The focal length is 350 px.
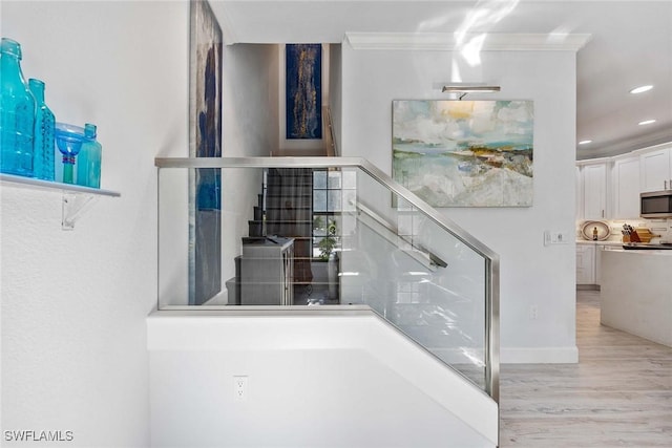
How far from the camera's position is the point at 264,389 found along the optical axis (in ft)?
5.99

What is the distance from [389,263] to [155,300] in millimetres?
1285

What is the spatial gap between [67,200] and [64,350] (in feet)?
1.67

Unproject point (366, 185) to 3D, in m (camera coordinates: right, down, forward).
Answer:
(0.17, -0.21, 1.89)

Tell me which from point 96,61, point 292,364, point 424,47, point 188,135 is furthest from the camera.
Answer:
point 424,47

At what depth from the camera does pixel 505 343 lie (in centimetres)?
313

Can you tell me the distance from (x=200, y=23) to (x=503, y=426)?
3.26m

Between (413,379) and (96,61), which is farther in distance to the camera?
(413,379)

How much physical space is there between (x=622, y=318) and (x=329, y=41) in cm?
445

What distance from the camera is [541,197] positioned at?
3.13m

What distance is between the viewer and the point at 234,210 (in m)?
1.90

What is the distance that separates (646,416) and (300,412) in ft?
7.49

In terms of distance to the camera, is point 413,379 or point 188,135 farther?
point 188,135

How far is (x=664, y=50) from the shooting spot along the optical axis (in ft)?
10.3

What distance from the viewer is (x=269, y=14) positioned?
8.82 feet

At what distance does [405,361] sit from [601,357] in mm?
2605

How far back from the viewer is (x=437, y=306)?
7.32 ft

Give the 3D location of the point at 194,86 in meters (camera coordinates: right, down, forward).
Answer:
(-0.90, -0.88, 2.23)

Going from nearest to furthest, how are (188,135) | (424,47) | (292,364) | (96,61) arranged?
(96,61) < (292,364) < (188,135) < (424,47)

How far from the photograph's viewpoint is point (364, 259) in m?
1.95

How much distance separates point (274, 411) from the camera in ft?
6.00

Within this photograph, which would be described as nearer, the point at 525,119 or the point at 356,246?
the point at 356,246

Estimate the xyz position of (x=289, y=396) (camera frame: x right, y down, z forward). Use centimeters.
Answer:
(-25, 91, 183)
